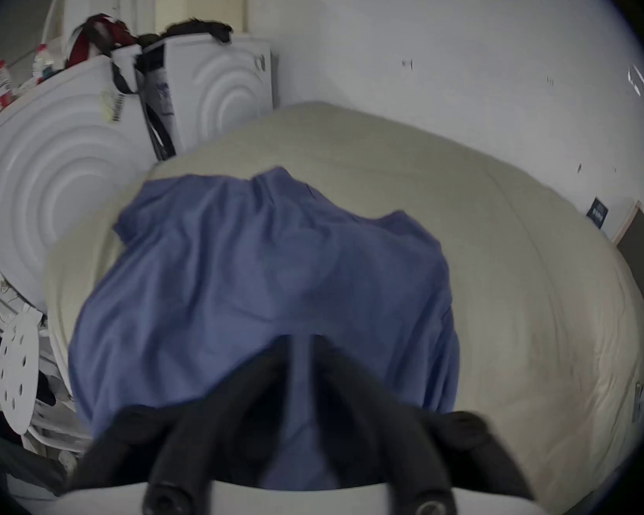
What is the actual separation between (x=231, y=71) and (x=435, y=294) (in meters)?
0.89

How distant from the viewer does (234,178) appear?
0.33 m

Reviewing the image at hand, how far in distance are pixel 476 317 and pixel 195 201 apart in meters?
0.41

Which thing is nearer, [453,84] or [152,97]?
[152,97]

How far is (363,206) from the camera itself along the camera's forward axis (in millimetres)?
320

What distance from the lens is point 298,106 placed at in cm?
74.0

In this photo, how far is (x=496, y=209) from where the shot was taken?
0.36m

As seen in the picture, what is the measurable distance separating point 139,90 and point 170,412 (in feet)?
2.22

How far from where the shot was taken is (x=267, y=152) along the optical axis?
0.42 m

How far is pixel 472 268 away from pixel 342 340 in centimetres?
20.5

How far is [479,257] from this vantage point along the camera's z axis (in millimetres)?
270

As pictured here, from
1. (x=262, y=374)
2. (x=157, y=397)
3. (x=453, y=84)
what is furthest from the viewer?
(x=453, y=84)

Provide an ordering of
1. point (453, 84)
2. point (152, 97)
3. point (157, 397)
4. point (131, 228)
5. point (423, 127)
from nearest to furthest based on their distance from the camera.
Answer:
point (157, 397) → point (131, 228) → point (152, 97) → point (453, 84) → point (423, 127)

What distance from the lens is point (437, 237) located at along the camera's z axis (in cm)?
28.8

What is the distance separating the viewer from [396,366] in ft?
0.58

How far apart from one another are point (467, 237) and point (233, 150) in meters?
0.49

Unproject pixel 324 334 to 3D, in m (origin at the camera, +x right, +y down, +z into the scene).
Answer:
(0.003, 0.070, 0.194)

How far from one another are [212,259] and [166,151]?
0.57 metres

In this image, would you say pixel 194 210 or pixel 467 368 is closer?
pixel 467 368

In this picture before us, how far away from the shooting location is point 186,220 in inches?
10.23

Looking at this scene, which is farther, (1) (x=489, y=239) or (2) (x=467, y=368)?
(1) (x=489, y=239)

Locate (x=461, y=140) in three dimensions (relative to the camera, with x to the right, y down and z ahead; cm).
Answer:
(62.7, -50.0, 75.8)

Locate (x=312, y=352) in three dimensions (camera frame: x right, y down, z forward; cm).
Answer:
(-0.4, 4.2, 9.3)
